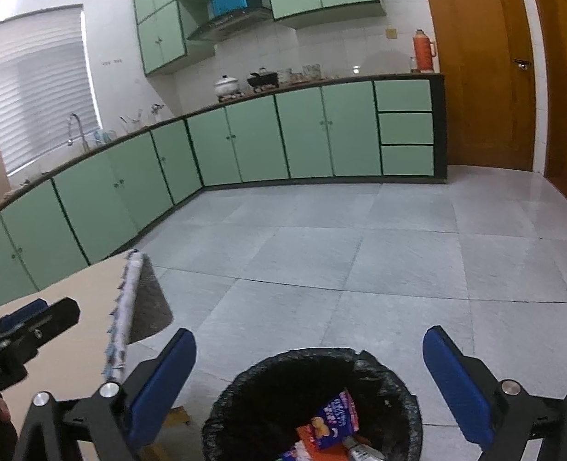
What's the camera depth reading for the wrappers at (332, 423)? 43.7 cm
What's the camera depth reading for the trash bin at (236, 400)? 42.9 cm
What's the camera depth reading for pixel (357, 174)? 202.1 cm
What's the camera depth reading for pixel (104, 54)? 194.8 cm
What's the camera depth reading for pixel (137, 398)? 6.8 cm
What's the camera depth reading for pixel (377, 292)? 100.2 cm
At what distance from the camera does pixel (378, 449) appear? 41.9 cm
